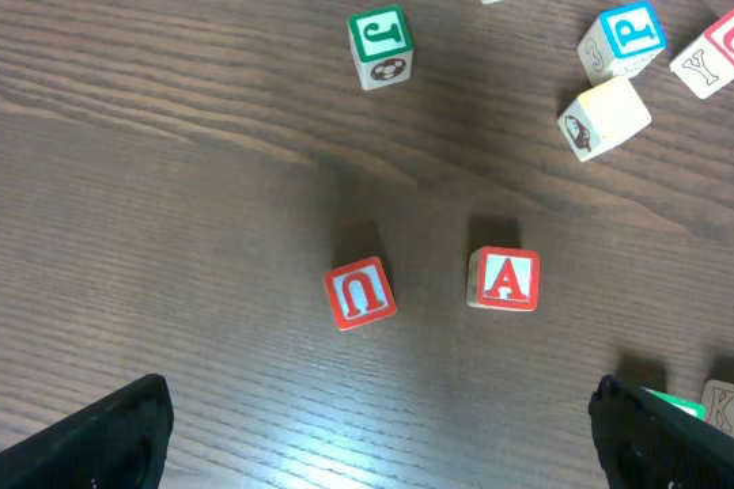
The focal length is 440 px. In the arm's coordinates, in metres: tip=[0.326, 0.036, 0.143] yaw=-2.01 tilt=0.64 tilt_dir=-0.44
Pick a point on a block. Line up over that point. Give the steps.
Block: at (503, 280)
Spot straight below the gripper: (375, 355)
Gap right in the picture ≈ 0.063 m
Gap up in the picture ≈ 0.038 m
Picture right, in the arm's axes = (cos(yaw), sin(yaw)) = (cos(-2.01), sin(-2.01)) = (-0.425, -0.905)
Picture up, in the arm's axes = (-sin(yaw), cos(yaw)) = (0.905, -0.425)
Move = gap right × picture right + gap up × picture up = 0.063 × (-0.425, -0.905) + 0.038 × (0.905, -0.425) = (0.008, -0.073) m
New position = tip + move = (0.326, 0.036) + (0.008, -0.073) = (0.334, -0.037) m
Length of the move = √(0.008² + (-0.073)²) = 0.073 m
Lined up already (within 0.02 m)? 0.073 ≥ 0.02, so no
